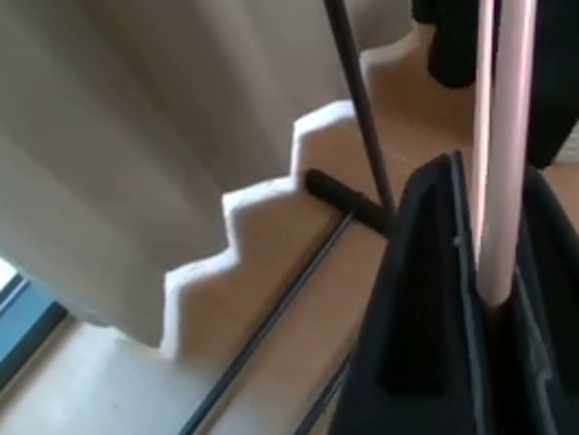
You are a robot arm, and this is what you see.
Straight-line distance, the surface at (169, 427) to the surface at (217, 324): 0.19 m.
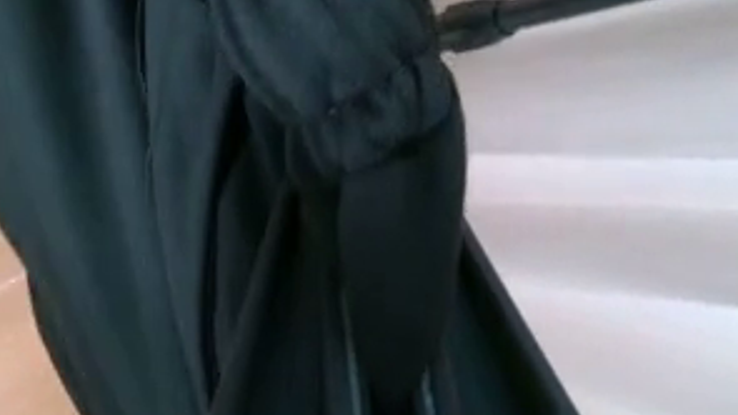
Straight-line distance, the surface at (704, 366) to the surface at (674, 298): 0.08 m.
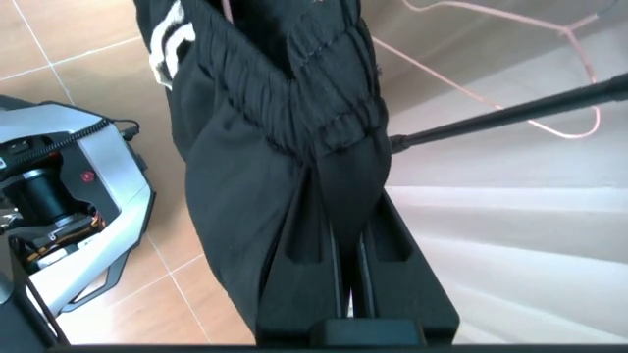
Straight-line distance, the surface at (39, 324) to the surface at (620, 40): 0.79 m.
